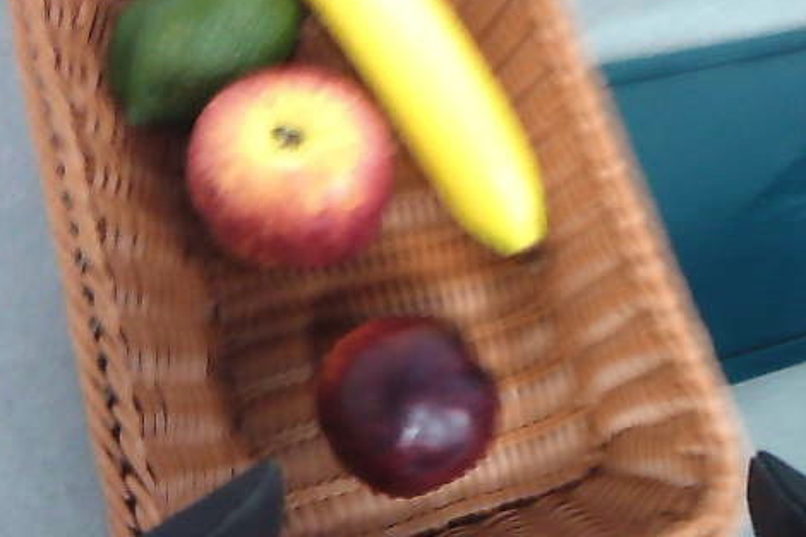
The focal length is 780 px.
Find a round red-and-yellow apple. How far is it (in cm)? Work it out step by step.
Pixel: (288, 162)
Edge pixels: (188, 161), (393, 170)
Span in the image = √((393 - 188)² + (170 - 161)²) = 205 px
True span ≈ 6.6 cm
Distance = focal length · true span / span in the image = 780 · 6.6 / 205 = 25.1 cm
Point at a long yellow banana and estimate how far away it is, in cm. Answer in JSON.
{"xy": [378, 42], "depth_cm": 28.7}
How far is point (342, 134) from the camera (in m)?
0.259
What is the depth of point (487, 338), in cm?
31.9
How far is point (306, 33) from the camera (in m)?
0.308
